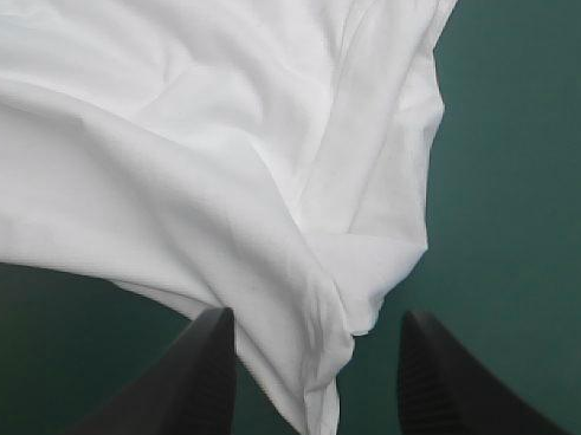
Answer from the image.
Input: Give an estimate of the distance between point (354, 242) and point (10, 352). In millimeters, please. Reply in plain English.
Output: As the crow flies, point (354, 242) to point (10, 352) is 204 mm.
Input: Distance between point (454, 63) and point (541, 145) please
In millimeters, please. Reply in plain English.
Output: distance from point (454, 63) to point (541, 145) is roughly 65 mm
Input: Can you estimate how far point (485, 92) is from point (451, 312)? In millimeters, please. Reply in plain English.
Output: Point (451, 312) and point (485, 92) sit about 122 mm from each other.
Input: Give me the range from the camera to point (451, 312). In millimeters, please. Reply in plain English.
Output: The camera is separated from point (451, 312) by 314 mm.
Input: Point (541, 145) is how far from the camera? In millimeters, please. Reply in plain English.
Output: The distance from the camera to point (541, 145) is 314 mm.
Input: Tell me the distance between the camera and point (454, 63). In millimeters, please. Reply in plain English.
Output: By my estimate, point (454, 63) is 322 mm from the camera.
